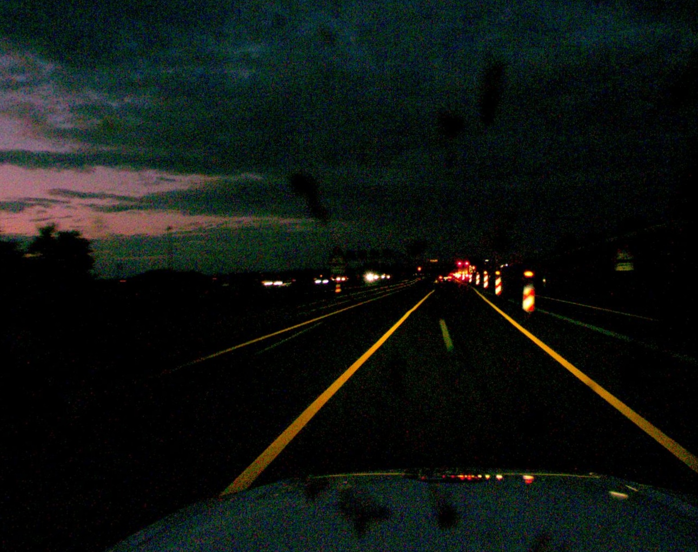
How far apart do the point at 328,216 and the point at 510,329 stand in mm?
16638

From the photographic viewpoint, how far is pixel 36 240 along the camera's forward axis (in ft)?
209

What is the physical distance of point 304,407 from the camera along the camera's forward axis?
243 inches

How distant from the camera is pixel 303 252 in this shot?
28183mm

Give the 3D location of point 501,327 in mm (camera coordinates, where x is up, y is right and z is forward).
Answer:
(-1361, 4108, 13633)

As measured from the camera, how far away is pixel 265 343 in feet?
39.2

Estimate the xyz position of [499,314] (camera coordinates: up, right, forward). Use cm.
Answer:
(-133, 522, 1761)

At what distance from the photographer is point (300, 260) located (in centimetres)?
2819

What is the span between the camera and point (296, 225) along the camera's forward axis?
91.8 feet

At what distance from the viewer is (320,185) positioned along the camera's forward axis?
28.0 meters

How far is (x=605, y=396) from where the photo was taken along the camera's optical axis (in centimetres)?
590

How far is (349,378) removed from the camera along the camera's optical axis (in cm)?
765

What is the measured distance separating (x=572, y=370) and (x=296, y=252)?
21.7 m

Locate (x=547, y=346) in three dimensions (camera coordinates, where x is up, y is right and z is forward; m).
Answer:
(-1.37, 3.93, 9.86)

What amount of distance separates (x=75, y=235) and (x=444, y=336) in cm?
6030
